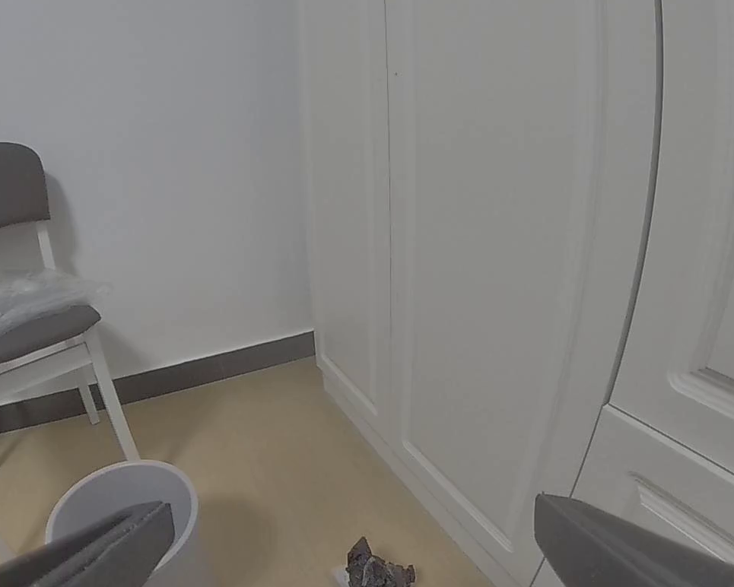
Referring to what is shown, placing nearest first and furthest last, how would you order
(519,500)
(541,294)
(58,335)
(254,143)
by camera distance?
(541,294), (519,500), (58,335), (254,143)

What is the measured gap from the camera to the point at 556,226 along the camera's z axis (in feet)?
1.210

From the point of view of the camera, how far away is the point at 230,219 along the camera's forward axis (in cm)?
108.3

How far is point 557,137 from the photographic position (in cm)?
34.6

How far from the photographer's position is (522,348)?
1.439 feet

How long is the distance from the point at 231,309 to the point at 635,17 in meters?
1.151

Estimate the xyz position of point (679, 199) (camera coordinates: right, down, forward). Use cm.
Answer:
(24.4, -7.5, 25.7)

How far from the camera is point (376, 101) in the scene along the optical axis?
1.962 feet

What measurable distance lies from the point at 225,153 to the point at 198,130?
0.098 metres

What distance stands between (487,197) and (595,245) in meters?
0.147

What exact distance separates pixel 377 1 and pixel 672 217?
1.715ft

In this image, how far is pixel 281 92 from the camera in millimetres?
1043

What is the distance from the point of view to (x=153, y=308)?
104.0cm

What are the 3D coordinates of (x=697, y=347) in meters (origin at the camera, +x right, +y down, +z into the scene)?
(0.266, 0.040, 0.260)

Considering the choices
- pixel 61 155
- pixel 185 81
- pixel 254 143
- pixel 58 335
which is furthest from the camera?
pixel 254 143

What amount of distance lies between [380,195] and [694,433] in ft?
1.753

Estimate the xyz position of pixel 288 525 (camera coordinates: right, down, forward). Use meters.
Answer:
(-0.153, 0.460, 0.697)

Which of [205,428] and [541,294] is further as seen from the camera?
[205,428]

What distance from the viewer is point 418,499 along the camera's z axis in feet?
2.484

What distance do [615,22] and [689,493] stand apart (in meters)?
0.405

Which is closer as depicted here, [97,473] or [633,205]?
[633,205]

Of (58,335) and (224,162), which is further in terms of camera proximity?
(224,162)

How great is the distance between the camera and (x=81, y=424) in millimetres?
941
